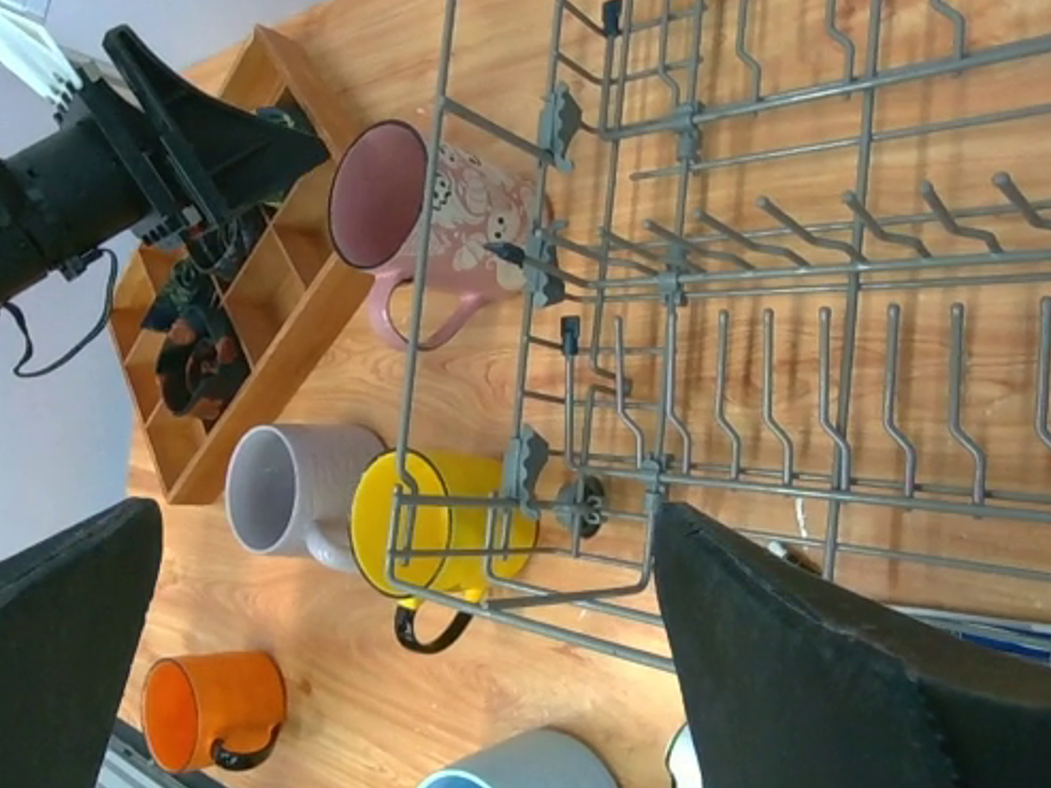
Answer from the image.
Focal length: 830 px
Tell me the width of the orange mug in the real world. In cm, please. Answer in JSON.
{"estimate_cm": 8}
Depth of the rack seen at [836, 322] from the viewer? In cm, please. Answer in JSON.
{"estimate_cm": 41}
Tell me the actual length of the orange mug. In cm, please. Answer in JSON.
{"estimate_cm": 12}
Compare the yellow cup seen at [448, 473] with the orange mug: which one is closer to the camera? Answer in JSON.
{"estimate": "yellow cup"}
